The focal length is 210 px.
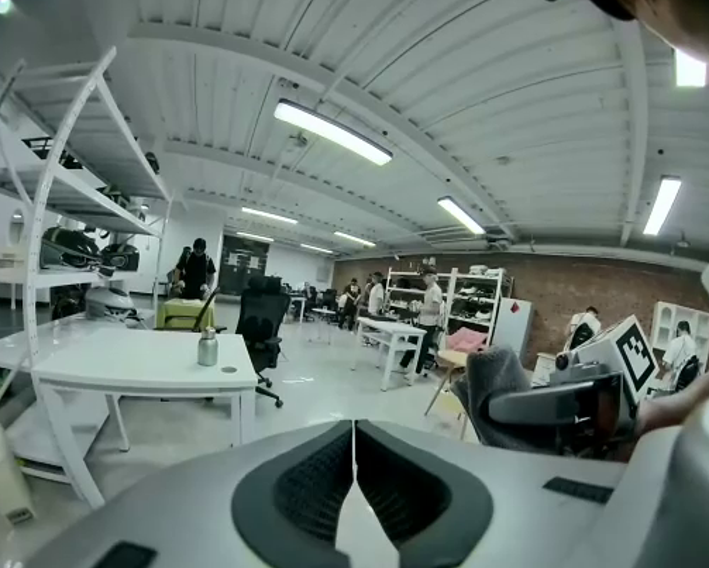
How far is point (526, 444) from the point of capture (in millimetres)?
112

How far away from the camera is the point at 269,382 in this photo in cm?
197.8

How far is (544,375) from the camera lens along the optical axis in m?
2.501

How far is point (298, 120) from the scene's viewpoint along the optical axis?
1.673 meters

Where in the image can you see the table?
[114, 364]

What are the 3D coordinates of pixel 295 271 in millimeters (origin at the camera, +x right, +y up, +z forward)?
(-1696, 386, 6049)

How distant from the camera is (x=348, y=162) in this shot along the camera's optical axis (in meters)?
2.908

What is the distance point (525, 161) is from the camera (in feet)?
6.339

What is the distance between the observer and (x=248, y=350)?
185.3 centimetres

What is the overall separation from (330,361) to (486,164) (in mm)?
3468

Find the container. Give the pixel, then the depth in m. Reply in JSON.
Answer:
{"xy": [207, 347], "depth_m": 0.651}

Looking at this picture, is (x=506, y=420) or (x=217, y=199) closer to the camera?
(x=506, y=420)

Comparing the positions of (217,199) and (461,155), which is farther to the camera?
(217,199)

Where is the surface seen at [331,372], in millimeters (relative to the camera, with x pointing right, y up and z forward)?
(-310, -1211, 2738)

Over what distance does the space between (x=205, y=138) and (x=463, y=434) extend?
15.236 feet

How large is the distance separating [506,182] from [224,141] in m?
3.837

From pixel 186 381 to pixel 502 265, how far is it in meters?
5.007

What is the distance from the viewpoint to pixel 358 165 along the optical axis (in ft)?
9.686

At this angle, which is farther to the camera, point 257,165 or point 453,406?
point 257,165
